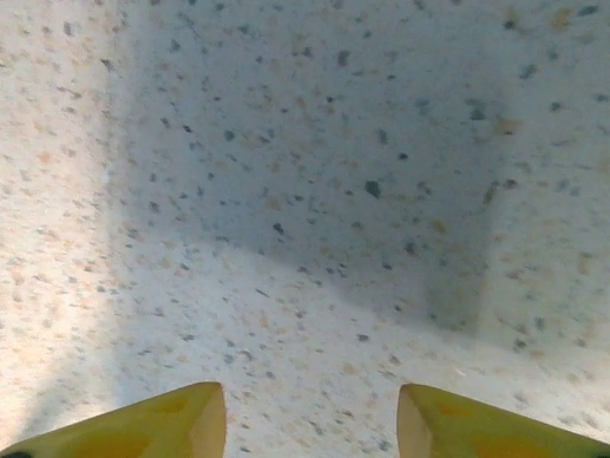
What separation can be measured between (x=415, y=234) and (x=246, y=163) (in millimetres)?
45

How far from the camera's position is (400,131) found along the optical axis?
0.098m

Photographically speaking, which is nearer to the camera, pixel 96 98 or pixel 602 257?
pixel 602 257

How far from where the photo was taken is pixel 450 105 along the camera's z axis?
92 millimetres

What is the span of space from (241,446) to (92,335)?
70mm

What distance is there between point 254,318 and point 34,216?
0.300 feet

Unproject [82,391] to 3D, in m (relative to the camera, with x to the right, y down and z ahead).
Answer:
(-0.093, 0.068, 0.188)

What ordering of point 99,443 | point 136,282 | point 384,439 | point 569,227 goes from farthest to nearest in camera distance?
point 136,282
point 384,439
point 569,227
point 99,443

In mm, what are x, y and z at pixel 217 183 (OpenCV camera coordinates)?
(-23, -12, 122)

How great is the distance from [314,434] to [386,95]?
3.98 inches

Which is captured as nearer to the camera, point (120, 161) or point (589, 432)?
point (589, 432)

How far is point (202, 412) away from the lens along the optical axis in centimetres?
7.6

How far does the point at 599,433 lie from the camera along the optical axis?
100mm

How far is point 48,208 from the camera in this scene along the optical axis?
6.18 inches

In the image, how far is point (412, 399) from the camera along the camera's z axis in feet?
0.265

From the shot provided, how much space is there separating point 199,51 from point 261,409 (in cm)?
10.6

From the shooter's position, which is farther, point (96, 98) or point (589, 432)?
point (96, 98)

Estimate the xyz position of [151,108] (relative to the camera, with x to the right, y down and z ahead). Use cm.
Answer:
(-4.1, -3.2, 12.3)

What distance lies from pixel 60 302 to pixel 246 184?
103 mm

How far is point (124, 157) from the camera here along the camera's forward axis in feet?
0.439

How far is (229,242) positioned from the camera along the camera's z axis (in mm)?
127

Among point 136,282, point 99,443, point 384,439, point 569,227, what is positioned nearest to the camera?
point 99,443

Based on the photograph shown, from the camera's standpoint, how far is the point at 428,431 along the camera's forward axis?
7.1 centimetres
